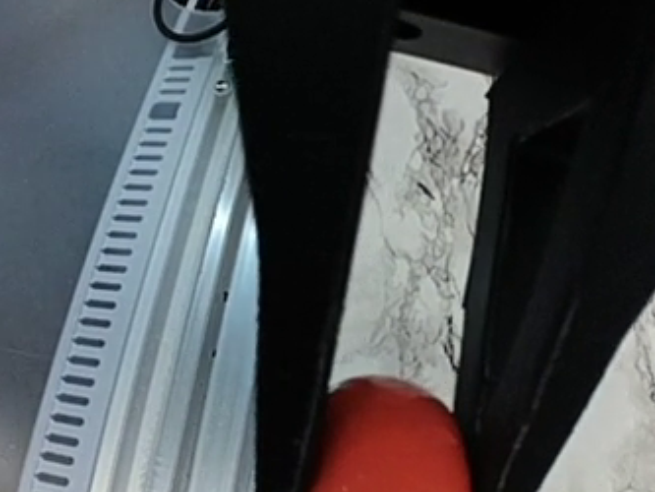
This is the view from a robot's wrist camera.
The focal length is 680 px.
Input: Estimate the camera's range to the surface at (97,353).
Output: Maybe 33 centimeters.
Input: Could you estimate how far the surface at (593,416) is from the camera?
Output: About 30 centimeters from the camera.
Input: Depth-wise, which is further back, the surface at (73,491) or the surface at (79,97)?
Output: The surface at (79,97) sits farther back.
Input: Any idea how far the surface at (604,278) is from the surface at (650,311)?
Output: About 29 centimeters apart.
